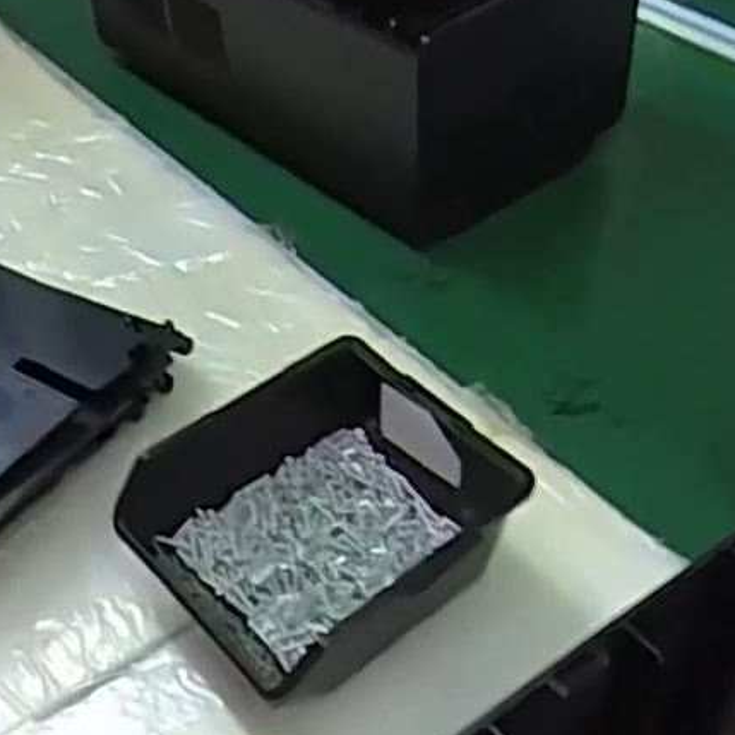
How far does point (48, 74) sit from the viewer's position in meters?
0.819

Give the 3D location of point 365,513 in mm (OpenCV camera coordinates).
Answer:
(-1, 64, 481)

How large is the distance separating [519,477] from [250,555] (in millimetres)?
120

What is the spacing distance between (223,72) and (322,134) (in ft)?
0.307

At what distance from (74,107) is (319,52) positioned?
0.206m

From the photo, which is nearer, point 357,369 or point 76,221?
point 357,369

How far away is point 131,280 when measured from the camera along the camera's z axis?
634 mm

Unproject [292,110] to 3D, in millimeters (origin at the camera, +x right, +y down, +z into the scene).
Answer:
(-51, -173, 742)

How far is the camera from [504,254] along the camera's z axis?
73.5 cm

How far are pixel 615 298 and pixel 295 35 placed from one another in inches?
22.39

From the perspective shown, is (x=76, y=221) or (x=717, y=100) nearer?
(x=76, y=221)

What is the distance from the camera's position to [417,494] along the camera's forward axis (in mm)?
485

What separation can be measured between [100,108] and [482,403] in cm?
38.1

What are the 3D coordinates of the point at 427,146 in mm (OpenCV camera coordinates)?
(34, -127, 634)

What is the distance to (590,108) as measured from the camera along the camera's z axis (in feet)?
2.252

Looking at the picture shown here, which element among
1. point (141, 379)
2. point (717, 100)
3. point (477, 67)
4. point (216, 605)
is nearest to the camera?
point (216, 605)

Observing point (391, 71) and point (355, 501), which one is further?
point (391, 71)

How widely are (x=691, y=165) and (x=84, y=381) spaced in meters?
0.717

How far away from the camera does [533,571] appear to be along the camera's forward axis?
1.515ft

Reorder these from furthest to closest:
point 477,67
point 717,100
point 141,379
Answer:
1. point 717,100
2. point 477,67
3. point 141,379

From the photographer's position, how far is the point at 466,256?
70.7 centimetres

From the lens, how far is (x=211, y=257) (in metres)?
0.632

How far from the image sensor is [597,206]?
2.510ft
